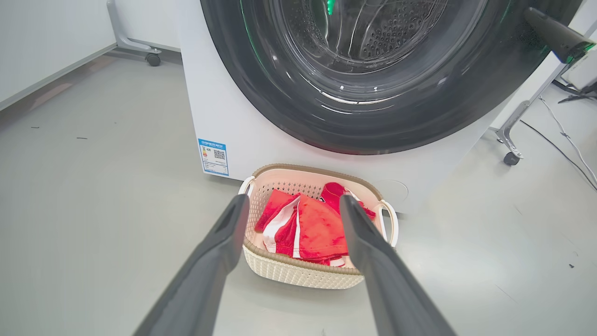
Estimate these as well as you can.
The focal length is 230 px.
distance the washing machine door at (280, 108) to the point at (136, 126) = 47.2cm
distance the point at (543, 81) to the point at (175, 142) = 113.6cm
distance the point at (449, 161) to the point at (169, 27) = 97.7cm
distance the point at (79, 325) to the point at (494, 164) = 112.3cm
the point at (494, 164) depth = 76.4cm
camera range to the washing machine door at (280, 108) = 35.6cm
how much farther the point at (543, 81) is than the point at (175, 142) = 10.0cm
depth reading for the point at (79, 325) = 31.4cm
